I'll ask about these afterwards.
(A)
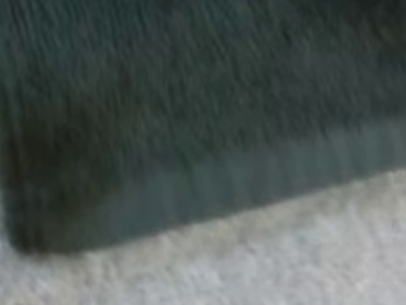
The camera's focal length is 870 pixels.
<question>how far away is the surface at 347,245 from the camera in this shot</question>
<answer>222 mm.</answer>
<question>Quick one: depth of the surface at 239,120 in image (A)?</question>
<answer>194 mm.</answer>
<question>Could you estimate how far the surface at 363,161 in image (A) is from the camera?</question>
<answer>219 mm.</answer>
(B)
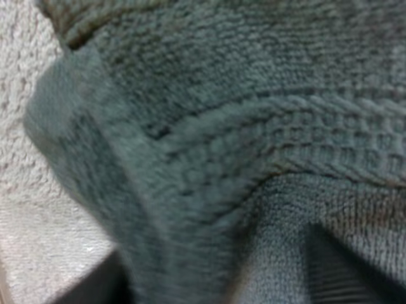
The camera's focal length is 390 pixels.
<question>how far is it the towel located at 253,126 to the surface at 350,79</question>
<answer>25 mm.</answer>
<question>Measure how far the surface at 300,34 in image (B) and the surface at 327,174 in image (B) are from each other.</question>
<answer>35 mm.</answer>
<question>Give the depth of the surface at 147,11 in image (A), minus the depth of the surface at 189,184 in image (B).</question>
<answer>83 mm.</answer>
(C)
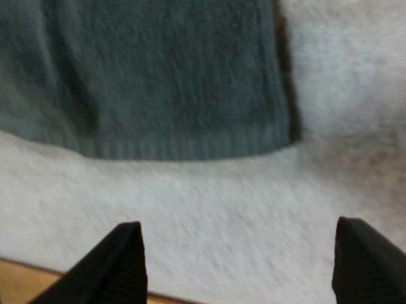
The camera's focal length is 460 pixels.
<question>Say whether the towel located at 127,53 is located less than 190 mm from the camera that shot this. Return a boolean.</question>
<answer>False</answer>
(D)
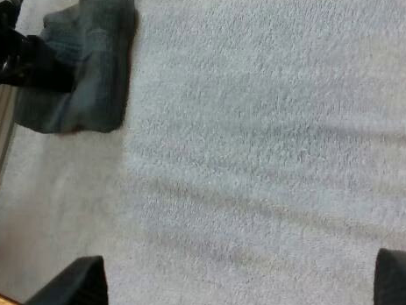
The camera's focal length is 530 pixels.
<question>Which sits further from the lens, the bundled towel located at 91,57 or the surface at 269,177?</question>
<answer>The bundled towel located at 91,57.</answer>
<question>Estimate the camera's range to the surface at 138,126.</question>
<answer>521 mm.</answer>
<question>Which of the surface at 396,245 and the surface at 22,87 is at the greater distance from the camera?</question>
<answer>The surface at 22,87.</answer>
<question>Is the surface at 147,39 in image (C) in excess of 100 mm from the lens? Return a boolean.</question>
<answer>True</answer>
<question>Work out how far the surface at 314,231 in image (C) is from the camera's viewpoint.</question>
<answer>202 mm.</answer>
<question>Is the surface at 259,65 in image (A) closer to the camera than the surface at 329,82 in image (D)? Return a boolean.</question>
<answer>True</answer>
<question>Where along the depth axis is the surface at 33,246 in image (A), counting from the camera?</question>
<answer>175 mm.</answer>
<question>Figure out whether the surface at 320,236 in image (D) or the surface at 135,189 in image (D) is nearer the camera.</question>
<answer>The surface at 320,236 in image (D).</answer>
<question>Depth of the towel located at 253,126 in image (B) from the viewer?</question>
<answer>96 mm.</answer>
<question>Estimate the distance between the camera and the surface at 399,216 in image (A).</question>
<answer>230 mm.</answer>
